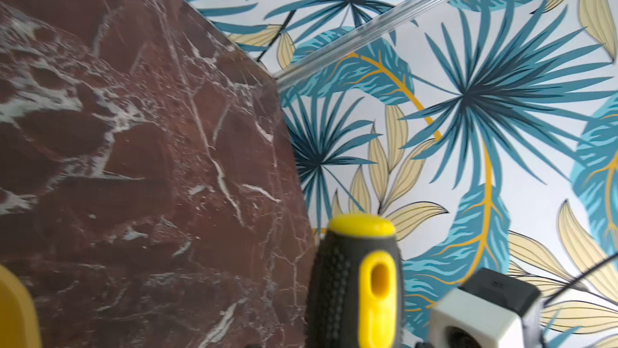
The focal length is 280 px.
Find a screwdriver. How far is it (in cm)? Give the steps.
Pixel: (353, 294)
Endpoints: (305, 329), (403, 329)
Size in pixels = 403 − 305 = 98 px
True size ≈ 2.4 cm
Depth = focal length × true size ÷ size in pixels = 280 × 2.4 ÷ 98 = 6.9 cm
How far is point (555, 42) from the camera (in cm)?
62.8
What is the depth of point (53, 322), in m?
0.22
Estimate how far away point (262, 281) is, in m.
0.48
